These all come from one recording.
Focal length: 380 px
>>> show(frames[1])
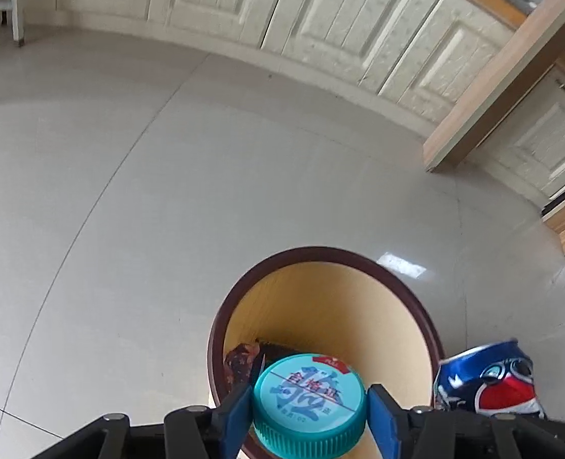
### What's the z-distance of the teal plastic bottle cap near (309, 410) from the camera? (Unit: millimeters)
121 mm

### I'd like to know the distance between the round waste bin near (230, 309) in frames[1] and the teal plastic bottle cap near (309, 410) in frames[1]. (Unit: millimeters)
227 mm

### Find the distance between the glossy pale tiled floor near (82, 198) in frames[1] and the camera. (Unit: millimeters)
641 mm

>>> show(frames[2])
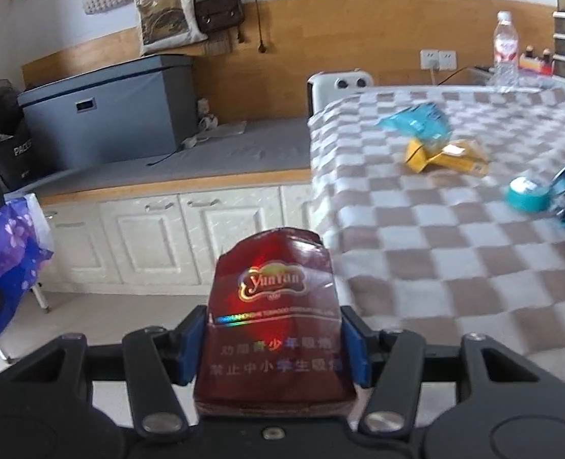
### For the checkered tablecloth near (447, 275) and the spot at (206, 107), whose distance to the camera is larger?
The spot at (206, 107)

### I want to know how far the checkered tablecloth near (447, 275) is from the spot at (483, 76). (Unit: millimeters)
1437 mm

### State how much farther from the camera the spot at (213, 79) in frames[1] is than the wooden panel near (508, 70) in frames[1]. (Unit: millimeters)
237 mm

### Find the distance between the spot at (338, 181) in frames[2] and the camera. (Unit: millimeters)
429 mm

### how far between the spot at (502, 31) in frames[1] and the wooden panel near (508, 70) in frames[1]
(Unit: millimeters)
142 mm

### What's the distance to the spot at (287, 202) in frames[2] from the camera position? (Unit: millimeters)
1213 mm

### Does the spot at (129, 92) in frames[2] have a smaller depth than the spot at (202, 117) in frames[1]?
No

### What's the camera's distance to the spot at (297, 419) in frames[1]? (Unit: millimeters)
117 mm

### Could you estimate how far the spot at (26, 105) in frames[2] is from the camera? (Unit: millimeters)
1301 mm

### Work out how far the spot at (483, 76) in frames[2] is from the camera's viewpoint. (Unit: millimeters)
1315 mm

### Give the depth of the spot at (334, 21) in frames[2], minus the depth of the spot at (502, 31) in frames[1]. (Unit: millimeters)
683 mm

